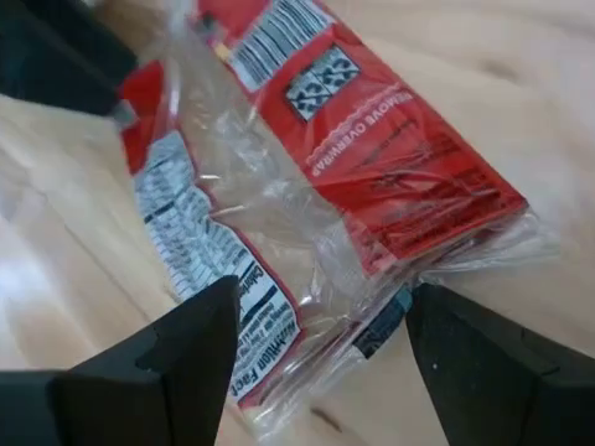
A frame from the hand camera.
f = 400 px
Q1. Please identify which of the surface at (350, 157) and the surface at (495, 319) is nearest the camera.
A1. the surface at (495, 319)

Q2. How far are the surface at (495, 319) and the surface at (78, 280) from each other?
A2. 206 millimetres

Q3. Which is nearer to us in this shot, the surface at (190, 138) or the surface at (101, 209)?
A3. the surface at (190, 138)

Q4. What is the depth value of the surface at (35, 245)?
A4. 241 millimetres

Q5. Camera-to-surface at (521, 128) range?
A5. 116 millimetres

Q6. Based on this photo, what's the distance between the surface at (190, 138) and the surface at (350, 157)?
A6. 74 millimetres

